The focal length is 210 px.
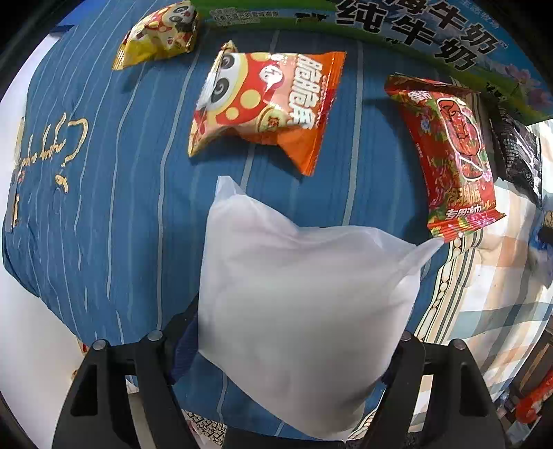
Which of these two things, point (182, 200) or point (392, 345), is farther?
point (182, 200)

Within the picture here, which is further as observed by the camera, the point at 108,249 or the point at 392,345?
the point at 108,249

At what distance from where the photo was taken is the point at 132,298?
192mm

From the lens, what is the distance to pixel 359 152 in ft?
0.480

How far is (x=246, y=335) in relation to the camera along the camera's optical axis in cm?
8.6

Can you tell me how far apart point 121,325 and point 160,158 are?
0.215 meters

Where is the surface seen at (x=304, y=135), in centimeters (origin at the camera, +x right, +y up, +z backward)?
(1.6, 5.9, -11.7)

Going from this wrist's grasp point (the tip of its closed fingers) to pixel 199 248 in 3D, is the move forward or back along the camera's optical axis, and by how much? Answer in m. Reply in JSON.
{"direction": "forward", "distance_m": 0.041}

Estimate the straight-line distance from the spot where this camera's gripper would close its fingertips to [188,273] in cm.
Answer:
9.2

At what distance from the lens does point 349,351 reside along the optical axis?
7.0cm

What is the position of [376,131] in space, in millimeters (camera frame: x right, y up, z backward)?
(79, 82, -142)

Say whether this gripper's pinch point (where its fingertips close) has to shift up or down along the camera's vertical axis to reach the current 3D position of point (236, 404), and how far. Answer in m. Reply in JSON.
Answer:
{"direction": "down", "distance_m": 0.174}

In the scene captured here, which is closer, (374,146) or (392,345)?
(392,345)

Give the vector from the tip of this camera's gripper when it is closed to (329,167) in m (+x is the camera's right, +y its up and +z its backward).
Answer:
(0.039, 0.085, -0.021)

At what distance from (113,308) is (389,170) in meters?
0.341

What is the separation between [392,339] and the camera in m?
0.067

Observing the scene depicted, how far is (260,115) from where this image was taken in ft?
0.350

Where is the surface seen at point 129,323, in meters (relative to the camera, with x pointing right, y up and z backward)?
(-0.184, -0.112, -0.199)

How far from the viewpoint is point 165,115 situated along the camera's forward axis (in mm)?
162

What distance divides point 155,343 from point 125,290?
176 mm

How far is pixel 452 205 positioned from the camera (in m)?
0.117

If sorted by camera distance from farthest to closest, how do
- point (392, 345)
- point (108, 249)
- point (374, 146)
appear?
point (108, 249) > point (374, 146) > point (392, 345)

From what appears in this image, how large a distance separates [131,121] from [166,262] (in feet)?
0.530

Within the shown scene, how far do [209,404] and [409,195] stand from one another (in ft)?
1.061

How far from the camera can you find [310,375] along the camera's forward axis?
7.2 centimetres

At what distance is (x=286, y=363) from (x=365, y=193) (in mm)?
129

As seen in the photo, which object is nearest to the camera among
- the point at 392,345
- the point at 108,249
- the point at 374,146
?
the point at 392,345
